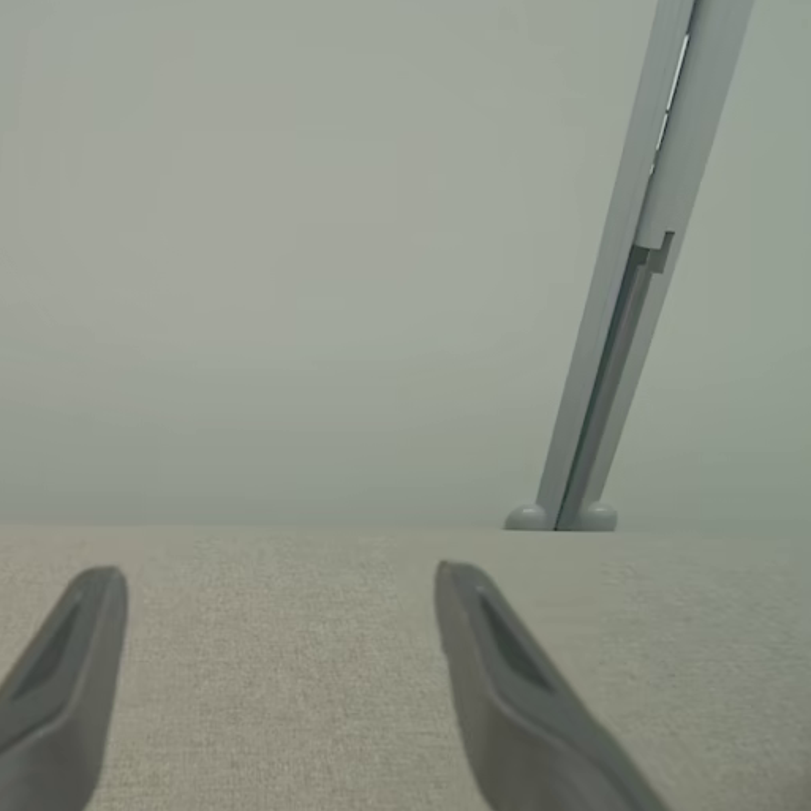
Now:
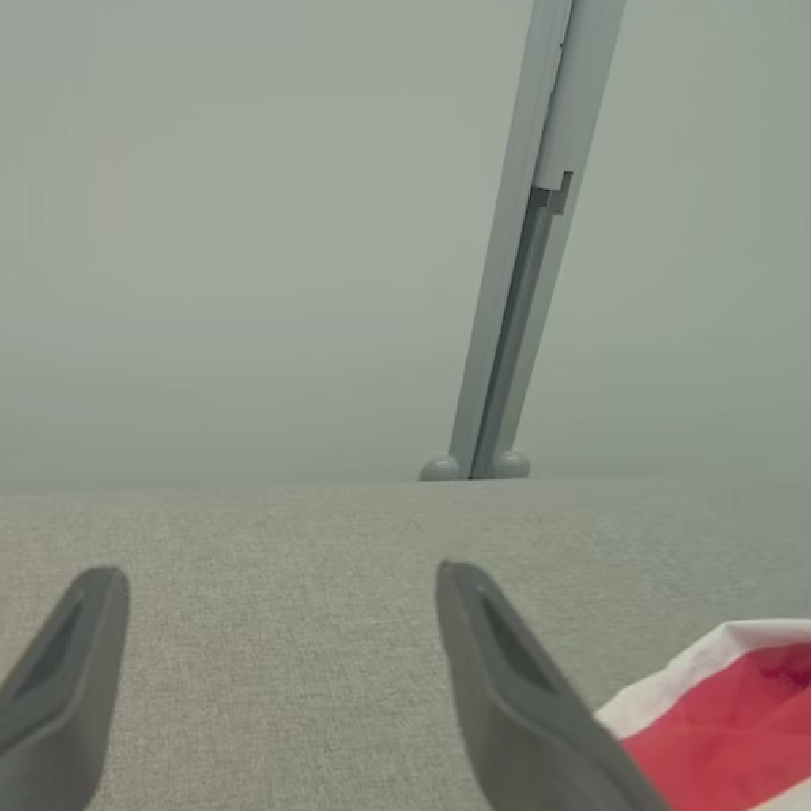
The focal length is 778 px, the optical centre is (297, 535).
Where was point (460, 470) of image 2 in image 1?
[547, 520]
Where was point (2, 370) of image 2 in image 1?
[113, 406]
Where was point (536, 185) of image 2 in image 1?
[637, 244]
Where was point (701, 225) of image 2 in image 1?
[801, 286]
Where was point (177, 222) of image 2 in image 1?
[286, 273]
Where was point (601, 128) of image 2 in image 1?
[703, 191]
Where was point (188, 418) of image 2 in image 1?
[284, 457]
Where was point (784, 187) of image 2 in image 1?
out of view
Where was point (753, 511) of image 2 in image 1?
out of view
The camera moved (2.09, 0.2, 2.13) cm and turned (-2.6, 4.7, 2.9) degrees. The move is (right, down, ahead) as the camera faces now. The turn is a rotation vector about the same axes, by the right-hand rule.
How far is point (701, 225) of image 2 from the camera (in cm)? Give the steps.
Same point in image 1: (801, 286)
Lens distortion: too large to triangulate
Estimated depth ≈ 69.0 cm
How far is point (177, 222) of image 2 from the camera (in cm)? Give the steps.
Same point in image 1: (286, 273)
Lens distortion: small
Without the rotation = (286, 273) rotated by (2.6, -4.7, -2.9) degrees = (207, 234)
Disparity in x = 207 - 177 = 30 px
Pixels from centre = 207 - 297 = -90 px
Depth = (focal length × move right - pixels from centre × move ahead) / disparity = (778 × 2.09 - (-90) × 2.13) / 30 = (1626.02 - (-191.7)) / 30 = 1817.72 / 30 = 60.6 cm
